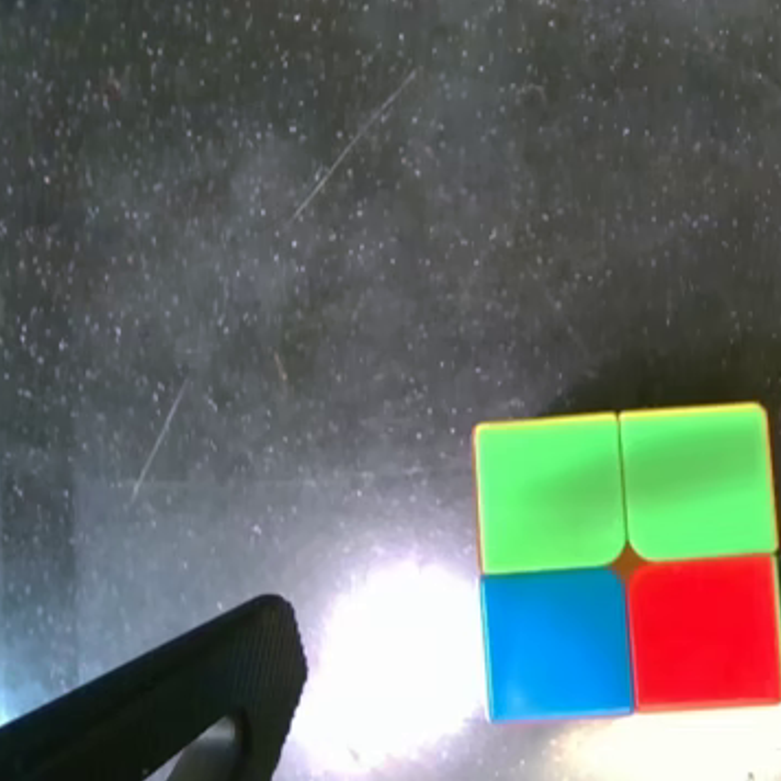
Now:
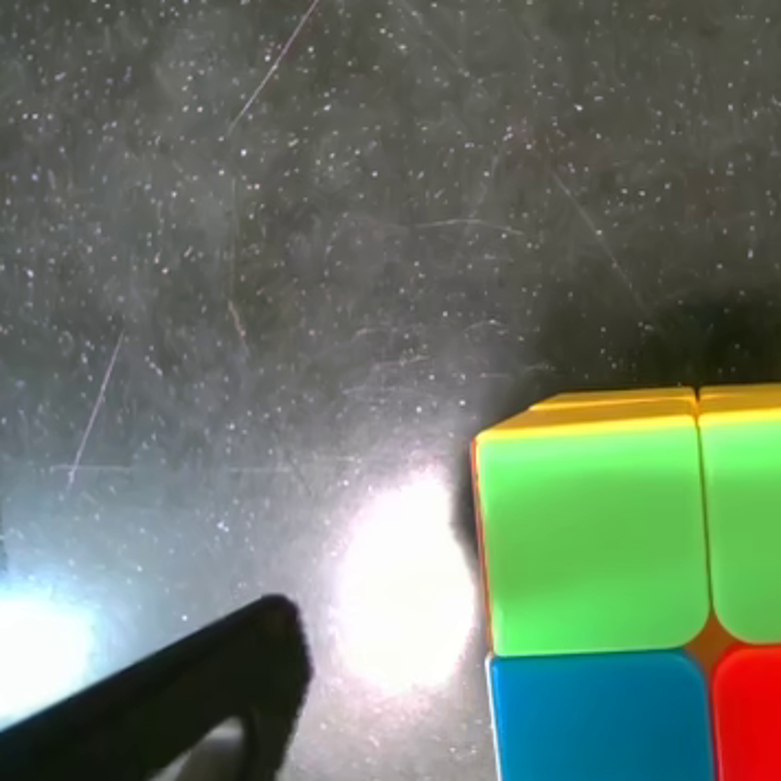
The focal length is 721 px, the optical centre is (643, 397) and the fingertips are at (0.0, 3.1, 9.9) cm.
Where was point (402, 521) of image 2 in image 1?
[402, 523]
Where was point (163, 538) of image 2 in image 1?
[207, 539]
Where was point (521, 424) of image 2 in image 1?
[504, 422]
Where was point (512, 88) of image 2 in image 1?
[497, 203]
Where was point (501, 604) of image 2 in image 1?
[488, 540]
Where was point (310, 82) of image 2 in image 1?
[348, 194]
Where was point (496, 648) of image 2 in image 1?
[485, 569]
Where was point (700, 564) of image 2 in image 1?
[619, 510]
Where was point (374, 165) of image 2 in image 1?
[392, 255]
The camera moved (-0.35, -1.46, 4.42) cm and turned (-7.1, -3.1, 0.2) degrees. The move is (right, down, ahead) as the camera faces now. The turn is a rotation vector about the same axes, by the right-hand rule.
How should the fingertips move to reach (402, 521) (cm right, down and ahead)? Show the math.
Same point in image 1: (402, 523)
Lens distortion: small
With the camera's turn undone = (402, 523) rotated by (7.1, 3.1, -0.2) degrees = (448, 432)
Disparity in y = 432 - 521 = -89 px
Pixels from centre = 432 - 397 = 35 px
Depth = (focal length × move down - pixels from centre × move ahead) / disparity = (721 × (-1.46) - 35 × 4.42) / (-89) = (-1052.66 - 154.7) / (-89) = -1207.36 / (-89) = 13.6 cm
Right of the camera = (x - centre x) × depth / focal length = (402 - 643) × 13.6 / 721 = -4.5 cm
Down from the camera = (y - centre y) × depth / focal length = (521 - 397) × 13.6 / 721 = 2.3 cm
Offset = (right, down, depth) - fingertips = (-4.5, 2.3, 13.6) - (0.0, 3.1, 9.9) = (-4.5, -0.8, 3.7) cm
Between the fingers? no
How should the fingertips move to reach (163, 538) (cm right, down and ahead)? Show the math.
Same point in image 1: (207, 539)
Lens distortion: small
With the camera's turn undone = (207, 539) rotated by (7.1, 3.1, -0.2) degrees = (265, 446)
Disparity in x = 265 - 163 = 102 px
Pixels from centre = 265 - 643 = -378 px
Depth = (focal length × move right - pixels from centre × move ahead) / disparity = (721 × (-0.35) - (-378) × 4.42) / 102 = (-252.35 - (-1670.76)) / 102 = 1418.41 / 102 = 13.9 cm
Right of the camera = (x - centre x) × depth / focal length = (163 - 643) × 13.9 / 721 = -9.3 cm
Down from the camera = (y - centre y) × depth / focal length = (538 - 397) × 13.9 / 721 = 2.7 cm
Offset = (right, down, depth) - fingertips = (-9.3, 2.7, 13.9) - (0.0, 3.1, 9.9) = (-9.3, -0.4, 4.0) cm
Between the fingers? no
